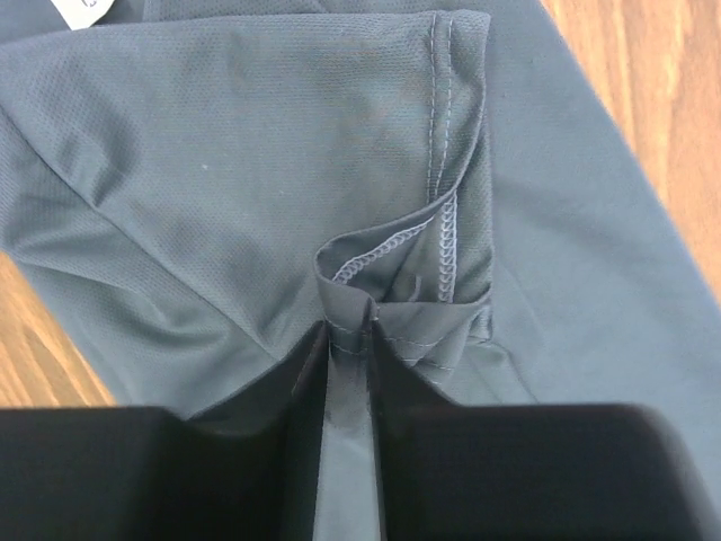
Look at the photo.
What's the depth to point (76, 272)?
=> ~15.7 cm.
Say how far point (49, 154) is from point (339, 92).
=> ~10.2 cm.
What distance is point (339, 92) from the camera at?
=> ~15.9 cm.
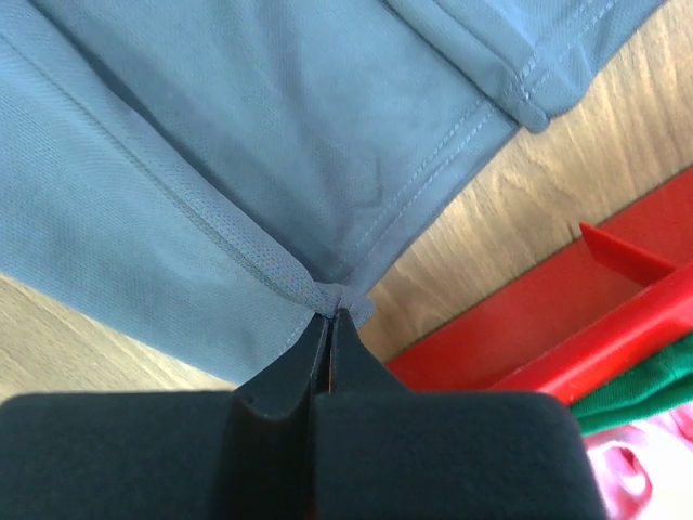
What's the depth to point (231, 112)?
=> ~15.4 cm.
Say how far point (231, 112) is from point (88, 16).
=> ~5.1 cm.
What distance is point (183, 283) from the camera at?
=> ~17.5 cm.
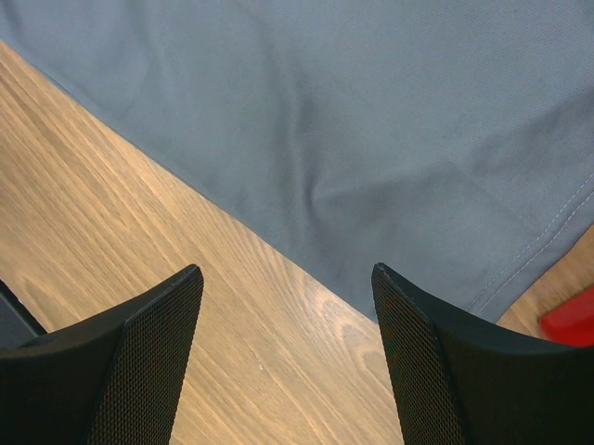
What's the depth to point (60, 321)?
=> ~27.0 cm.
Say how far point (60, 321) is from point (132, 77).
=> ~18.7 cm.
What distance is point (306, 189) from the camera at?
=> ~22.0 cm.
